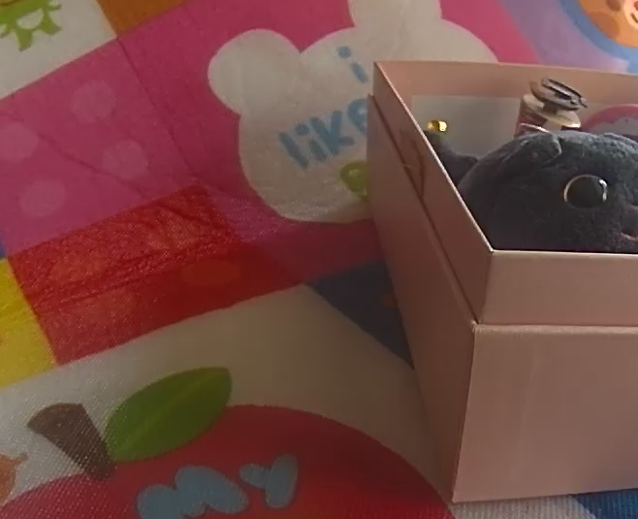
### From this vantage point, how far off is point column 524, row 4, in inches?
15.2

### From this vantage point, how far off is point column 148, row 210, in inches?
13.0

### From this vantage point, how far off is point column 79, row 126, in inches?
13.7

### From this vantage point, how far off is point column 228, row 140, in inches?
13.8

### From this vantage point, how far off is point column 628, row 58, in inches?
15.2

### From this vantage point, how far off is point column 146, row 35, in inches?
14.4

